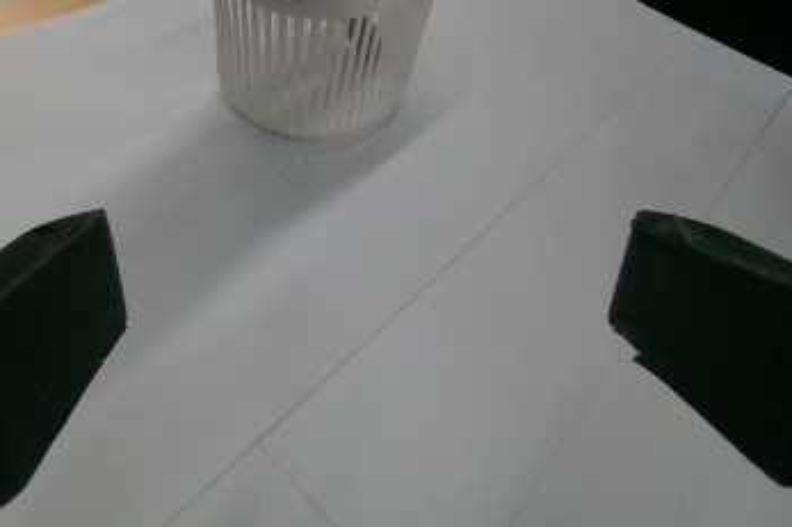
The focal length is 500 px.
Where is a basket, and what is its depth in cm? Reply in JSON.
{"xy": [320, 69], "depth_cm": 25.9}
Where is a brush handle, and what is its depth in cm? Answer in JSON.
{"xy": [364, 46], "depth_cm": 25.2}
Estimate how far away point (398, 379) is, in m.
0.220
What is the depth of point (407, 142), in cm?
31.3
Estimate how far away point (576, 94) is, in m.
0.374
